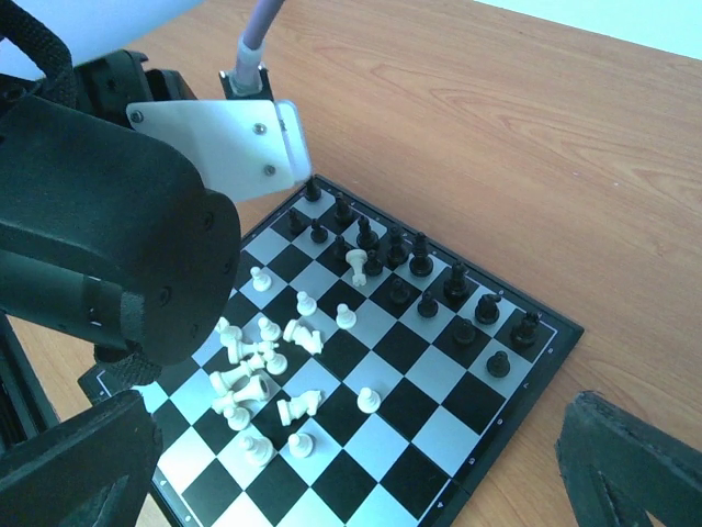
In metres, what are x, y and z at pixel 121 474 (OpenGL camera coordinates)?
(-0.045, -0.041, -0.082)

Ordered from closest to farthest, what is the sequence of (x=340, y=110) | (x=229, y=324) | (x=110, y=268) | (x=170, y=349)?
1. (x=110, y=268)
2. (x=170, y=349)
3. (x=229, y=324)
4. (x=340, y=110)

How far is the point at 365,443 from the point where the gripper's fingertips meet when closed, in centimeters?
21.0

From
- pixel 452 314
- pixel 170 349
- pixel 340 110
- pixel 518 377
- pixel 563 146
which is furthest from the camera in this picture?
pixel 340 110

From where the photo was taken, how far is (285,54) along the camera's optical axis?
61.2 centimetres

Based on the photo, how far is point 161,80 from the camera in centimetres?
22.0

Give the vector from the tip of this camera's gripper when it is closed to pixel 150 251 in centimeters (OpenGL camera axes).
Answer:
(-5.0, 3.6, -0.9)

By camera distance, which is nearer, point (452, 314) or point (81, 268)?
point (81, 268)

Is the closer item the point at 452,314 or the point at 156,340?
the point at 156,340

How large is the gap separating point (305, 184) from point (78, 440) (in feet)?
1.205

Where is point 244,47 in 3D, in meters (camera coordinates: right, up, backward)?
(-0.044, 0.088, -0.175)

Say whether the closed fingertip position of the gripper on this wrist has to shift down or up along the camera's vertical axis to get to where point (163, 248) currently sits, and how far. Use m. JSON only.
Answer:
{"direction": "up", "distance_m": 0.037}

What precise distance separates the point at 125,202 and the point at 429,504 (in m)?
0.250

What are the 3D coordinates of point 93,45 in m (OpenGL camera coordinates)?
(-0.438, 0.368, -0.721)

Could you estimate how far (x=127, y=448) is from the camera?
0.269 ft

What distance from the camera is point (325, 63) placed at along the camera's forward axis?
0.582m

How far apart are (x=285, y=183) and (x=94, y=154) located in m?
0.112

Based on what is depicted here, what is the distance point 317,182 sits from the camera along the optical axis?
0.433m

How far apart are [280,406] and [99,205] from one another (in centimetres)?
22.5

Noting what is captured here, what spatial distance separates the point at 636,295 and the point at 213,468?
0.338 metres

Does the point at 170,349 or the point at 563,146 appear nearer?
the point at 170,349

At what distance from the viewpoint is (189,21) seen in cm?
72.4

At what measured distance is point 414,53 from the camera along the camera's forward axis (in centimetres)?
56.1

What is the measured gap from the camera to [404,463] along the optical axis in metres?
0.276

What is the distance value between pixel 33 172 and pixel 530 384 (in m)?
0.293

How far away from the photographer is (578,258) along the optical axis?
35.6 cm

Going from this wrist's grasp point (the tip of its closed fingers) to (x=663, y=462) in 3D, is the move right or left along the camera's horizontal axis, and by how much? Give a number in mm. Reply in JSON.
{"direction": "right", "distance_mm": 44}
